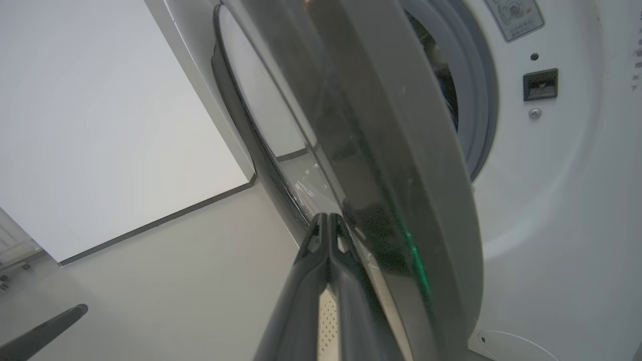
What distance separates the point at (507,178) from the camera? Approximately 21.9cm.
Let me know the depth of the point at (525,163). Looks like 20.2cm.
Of the two, the point at (209,340) and the point at (479,46), which one is farther back? The point at (209,340) is the farther one.
How long would a straight line from the point at (521,155) to the point at (525,163) be? Estimated: 0.8cm.
what depth is the point at (556,246) at Around 20.7cm.
Which of these two is further from the camera: the point at (224,317), the point at (521,155)? The point at (224,317), by depth.
need distance the point at (224,317) to the point at (209,340) Best guess: 6.5cm.
